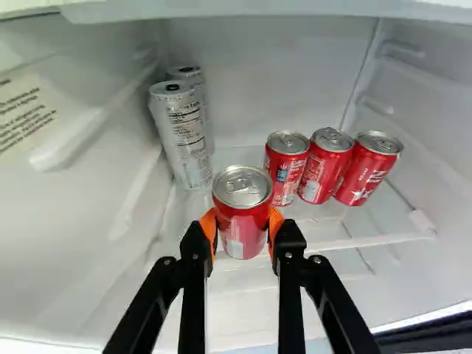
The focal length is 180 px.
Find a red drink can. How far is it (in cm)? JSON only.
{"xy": [332, 145], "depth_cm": 21.9}
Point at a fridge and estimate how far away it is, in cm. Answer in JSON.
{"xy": [94, 206], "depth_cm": 14.0}
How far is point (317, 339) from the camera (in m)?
0.463
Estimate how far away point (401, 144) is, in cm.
22.0
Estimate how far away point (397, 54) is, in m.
0.274
